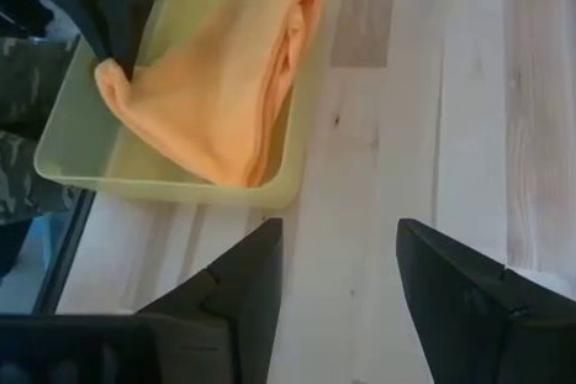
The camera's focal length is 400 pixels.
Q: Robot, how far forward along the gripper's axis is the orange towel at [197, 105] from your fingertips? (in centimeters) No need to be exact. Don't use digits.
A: Twenty centimetres
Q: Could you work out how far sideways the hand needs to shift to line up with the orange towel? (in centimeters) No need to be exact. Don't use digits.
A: Nine centimetres to the left
